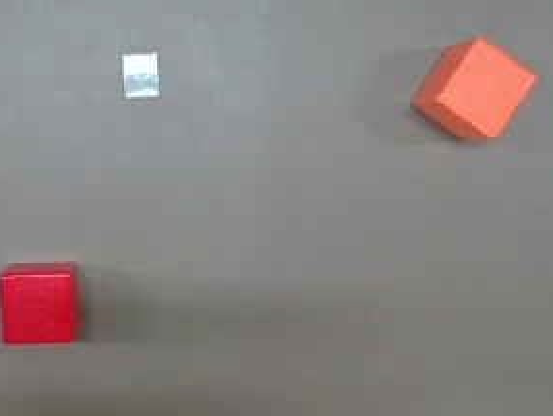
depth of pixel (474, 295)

0.591 metres

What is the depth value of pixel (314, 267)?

0.566 metres

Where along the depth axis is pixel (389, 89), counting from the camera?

0.567 metres

